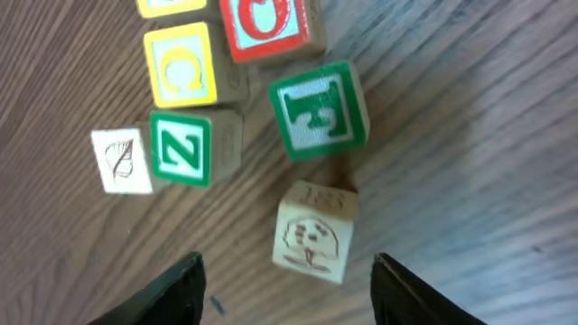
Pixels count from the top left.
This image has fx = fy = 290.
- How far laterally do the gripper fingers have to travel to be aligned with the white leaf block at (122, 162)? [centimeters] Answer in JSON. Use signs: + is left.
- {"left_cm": 7.7}
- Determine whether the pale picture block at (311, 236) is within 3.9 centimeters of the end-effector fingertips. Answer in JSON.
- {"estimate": true}
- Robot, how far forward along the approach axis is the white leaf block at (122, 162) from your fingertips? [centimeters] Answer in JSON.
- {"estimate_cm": 5.1}
